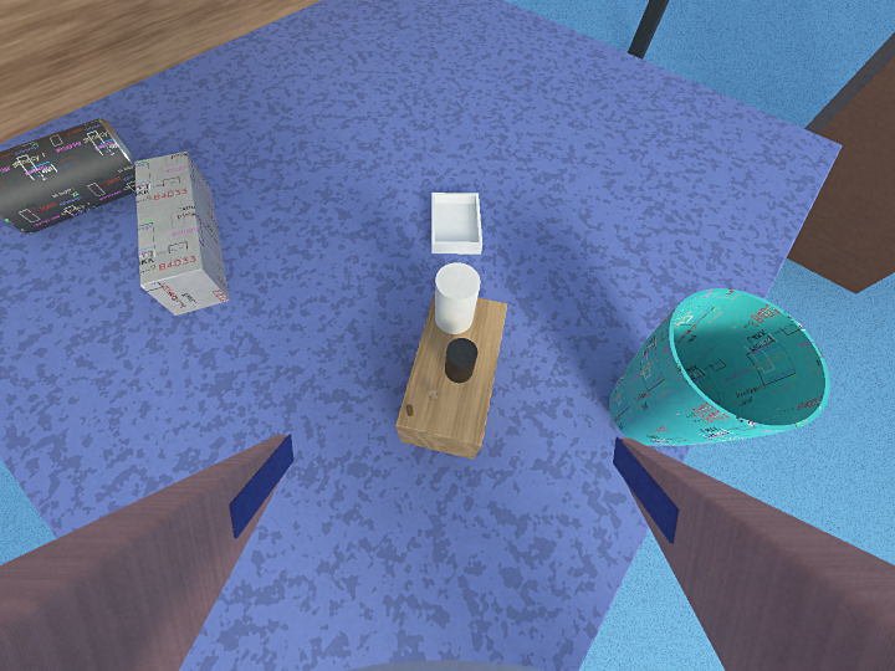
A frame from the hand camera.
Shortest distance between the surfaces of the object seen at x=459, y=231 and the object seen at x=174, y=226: 19.5 cm
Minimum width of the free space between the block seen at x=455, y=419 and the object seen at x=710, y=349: 9.3 cm
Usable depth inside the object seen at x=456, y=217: 1.1 cm
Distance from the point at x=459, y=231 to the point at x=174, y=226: 25.8 cm
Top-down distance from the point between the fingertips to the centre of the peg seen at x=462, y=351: 8.0 cm
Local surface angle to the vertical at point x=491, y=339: 90°
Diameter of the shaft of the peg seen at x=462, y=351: 2.0 cm
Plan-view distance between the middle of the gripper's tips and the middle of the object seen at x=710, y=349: 18.4 cm
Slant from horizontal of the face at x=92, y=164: 58°
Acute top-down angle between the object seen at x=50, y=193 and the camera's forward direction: 47°
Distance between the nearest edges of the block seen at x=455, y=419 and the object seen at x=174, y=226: 18.8 cm
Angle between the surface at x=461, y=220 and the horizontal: 0°
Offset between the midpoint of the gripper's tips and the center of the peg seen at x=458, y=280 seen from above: 12.3 cm
